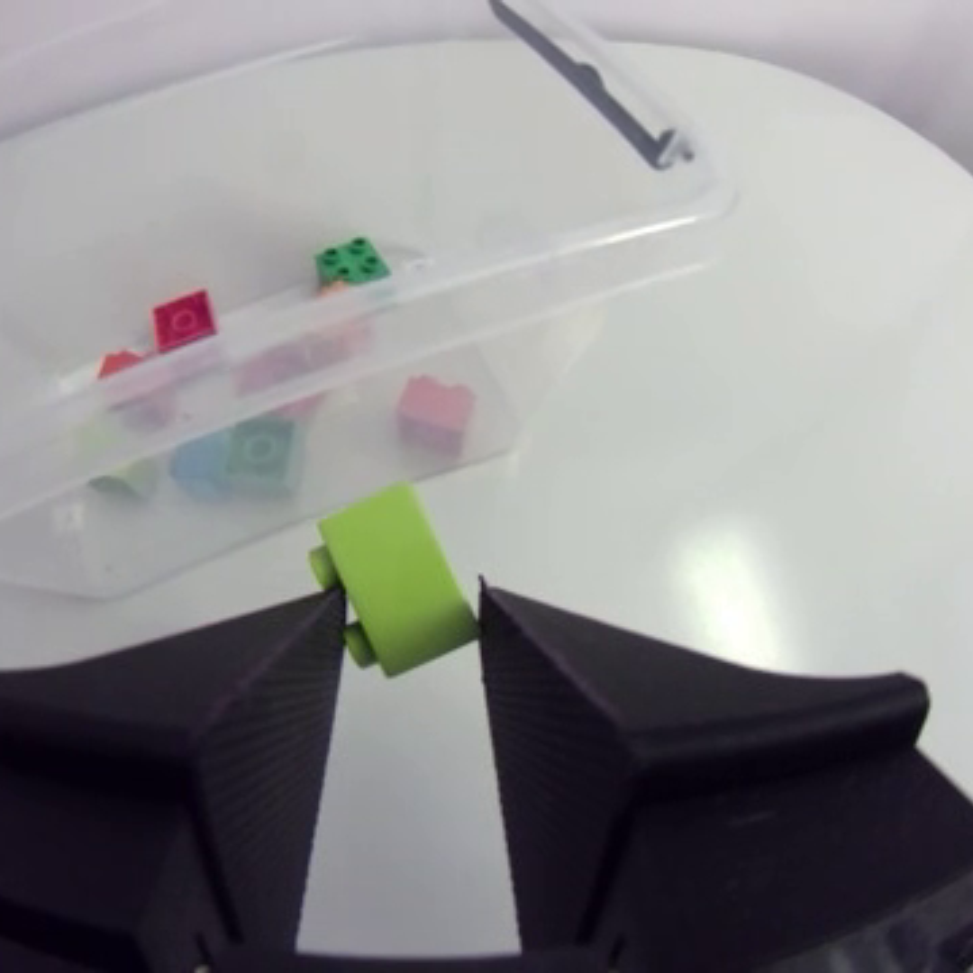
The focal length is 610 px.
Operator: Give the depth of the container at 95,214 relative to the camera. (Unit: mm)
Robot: 242
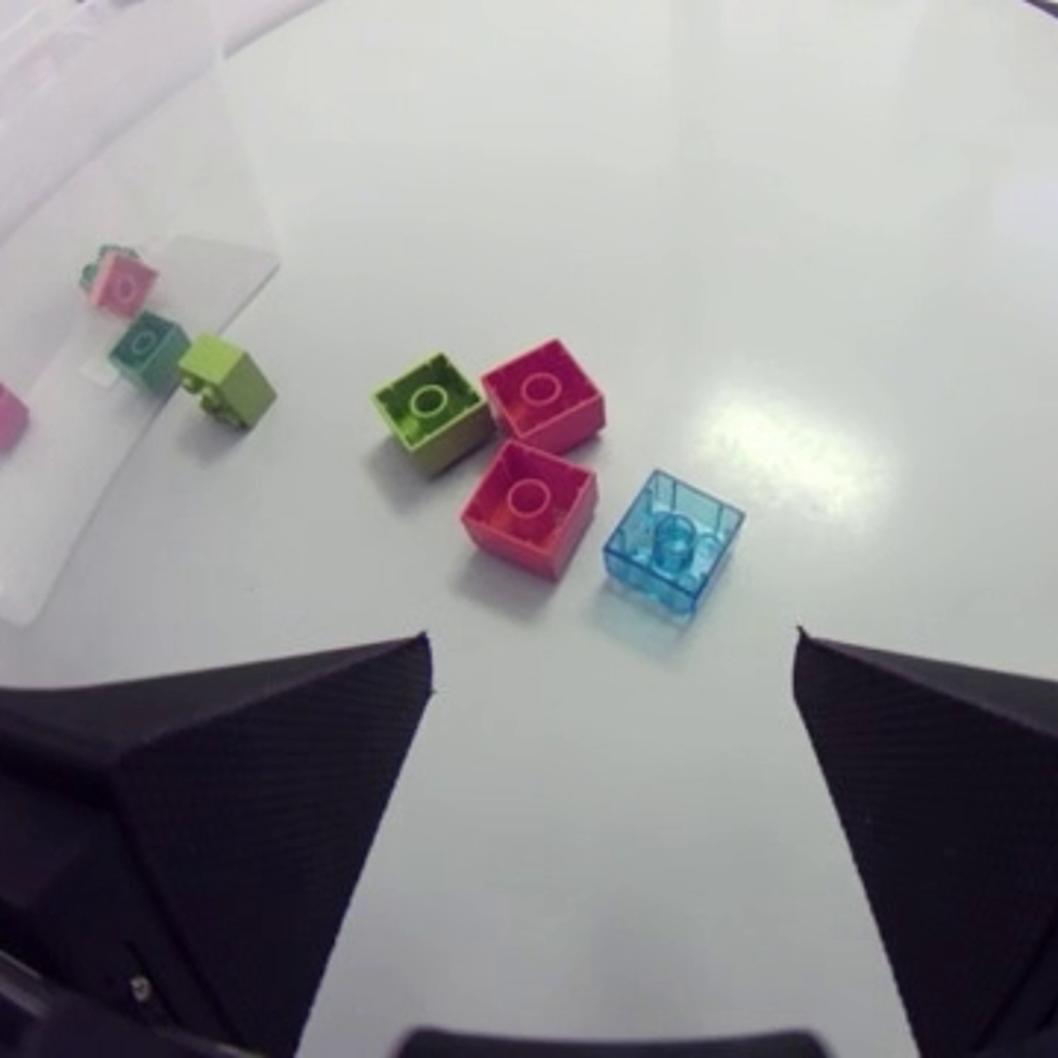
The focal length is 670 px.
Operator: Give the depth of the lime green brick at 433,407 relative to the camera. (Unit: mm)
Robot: 233
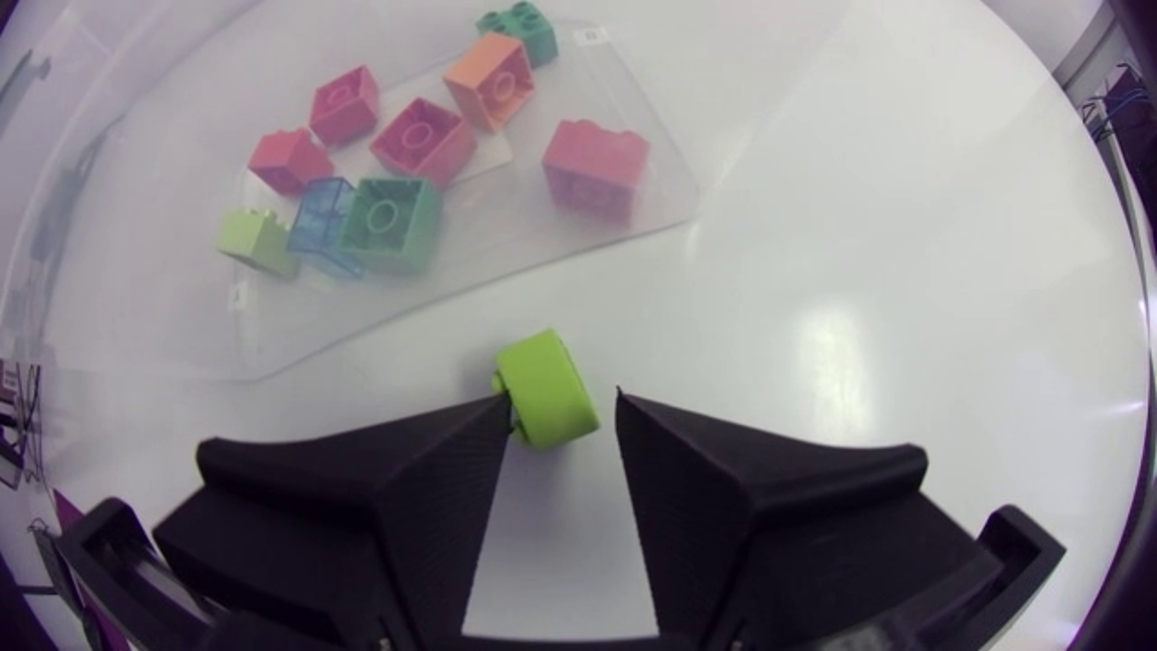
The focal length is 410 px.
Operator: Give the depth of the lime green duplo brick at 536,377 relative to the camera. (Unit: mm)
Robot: 103
